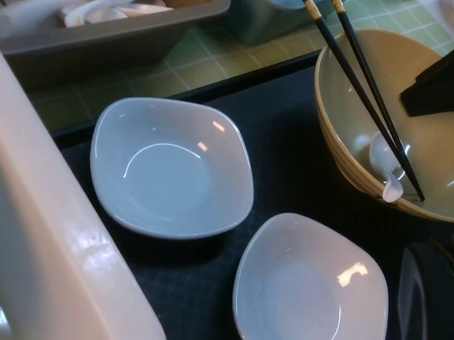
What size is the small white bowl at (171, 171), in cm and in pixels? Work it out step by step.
True span ≈ 12.6 cm
Opposite edges: (91, 168), (250, 168)
Span in the image = 250 - 91 = 159 px
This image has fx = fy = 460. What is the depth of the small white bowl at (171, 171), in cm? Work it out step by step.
Depth = focal length × true span / span in the image = 460 × 12.6 / 159 = 36.5 cm
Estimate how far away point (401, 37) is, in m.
0.506
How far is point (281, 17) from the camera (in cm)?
49.3
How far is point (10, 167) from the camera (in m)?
0.203
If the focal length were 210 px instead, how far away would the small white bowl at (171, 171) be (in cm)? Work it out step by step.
Depth = focal length × true span / span in the image = 210 × 12.6 / 159 = 16.6 cm
